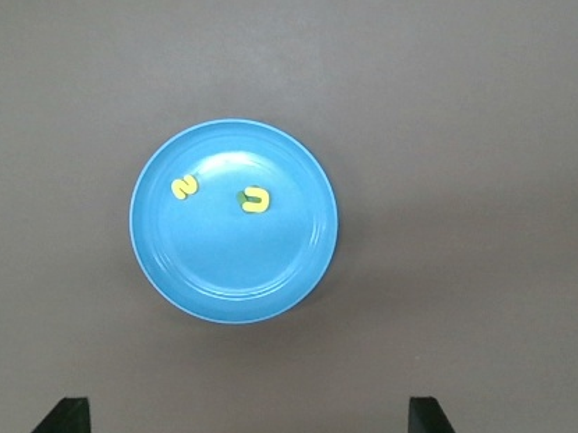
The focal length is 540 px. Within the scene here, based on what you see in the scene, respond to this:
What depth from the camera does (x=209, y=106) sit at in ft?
1.710

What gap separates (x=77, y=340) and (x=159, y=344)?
0.085m

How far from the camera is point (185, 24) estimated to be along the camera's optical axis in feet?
1.671

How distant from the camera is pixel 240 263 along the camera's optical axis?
539 millimetres

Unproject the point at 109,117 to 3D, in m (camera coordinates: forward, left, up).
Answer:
(0.521, 0.175, 0.096)

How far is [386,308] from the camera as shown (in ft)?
1.820

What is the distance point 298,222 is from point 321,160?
2.52 inches

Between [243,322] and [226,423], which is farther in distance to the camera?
[226,423]

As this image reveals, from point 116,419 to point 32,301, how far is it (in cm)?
15.1

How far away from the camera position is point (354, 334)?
558 millimetres

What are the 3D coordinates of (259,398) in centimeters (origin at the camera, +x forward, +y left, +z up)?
(56.7, 3.1, -19.0)

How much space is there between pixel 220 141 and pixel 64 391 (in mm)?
309

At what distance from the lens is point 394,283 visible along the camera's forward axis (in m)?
0.551

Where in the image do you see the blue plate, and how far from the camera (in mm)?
[254,261], 538 mm

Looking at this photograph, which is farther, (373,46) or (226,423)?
(226,423)

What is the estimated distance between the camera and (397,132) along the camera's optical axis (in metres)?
0.529

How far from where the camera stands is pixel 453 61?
51.9 centimetres
